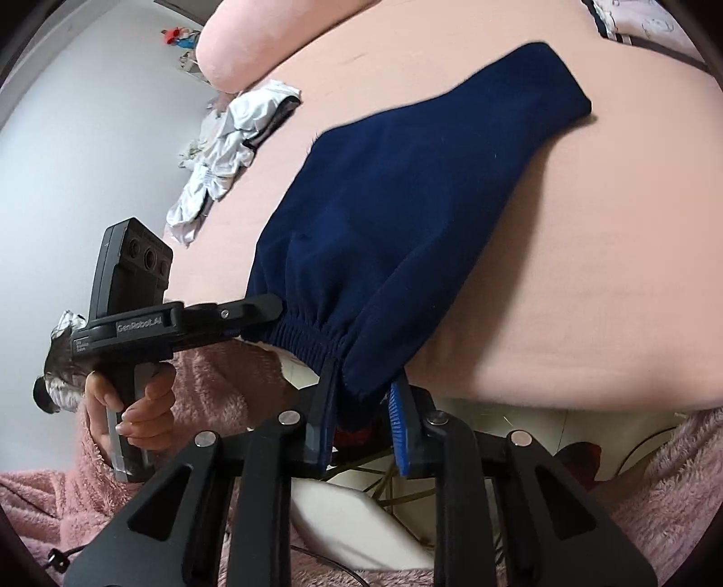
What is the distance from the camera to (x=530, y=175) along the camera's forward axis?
0.140 metres

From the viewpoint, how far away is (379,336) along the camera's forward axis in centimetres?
12.0

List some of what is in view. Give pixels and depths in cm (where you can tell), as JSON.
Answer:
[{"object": "white crumpled garment", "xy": [225, 149], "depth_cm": 46.1}, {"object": "waistband", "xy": [312, 340]}, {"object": "pink pillow", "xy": [270, 40]}]

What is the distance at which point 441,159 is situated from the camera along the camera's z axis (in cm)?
15.4

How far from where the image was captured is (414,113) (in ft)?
0.634

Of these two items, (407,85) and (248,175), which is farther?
(248,175)

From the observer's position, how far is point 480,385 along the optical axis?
0.134m

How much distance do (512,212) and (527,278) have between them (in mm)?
42

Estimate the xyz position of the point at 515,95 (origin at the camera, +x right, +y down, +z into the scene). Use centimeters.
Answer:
(11.3, -14.6, 14.0)

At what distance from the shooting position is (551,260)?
4.85 inches

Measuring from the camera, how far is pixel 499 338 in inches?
5.23

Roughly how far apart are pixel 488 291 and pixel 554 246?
0.046m

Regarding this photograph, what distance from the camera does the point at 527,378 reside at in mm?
118

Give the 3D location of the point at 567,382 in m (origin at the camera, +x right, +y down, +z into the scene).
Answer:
(0.099, 0.039, 0.104)

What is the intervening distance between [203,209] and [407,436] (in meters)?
0.651

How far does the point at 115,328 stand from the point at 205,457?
9.6 centimetres

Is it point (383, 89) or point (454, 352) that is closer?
point (454, 352)

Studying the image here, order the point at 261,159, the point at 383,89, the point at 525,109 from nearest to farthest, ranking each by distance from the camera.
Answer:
1. the point at 525,109
2. the point at 383,89
3. the point at 261,159
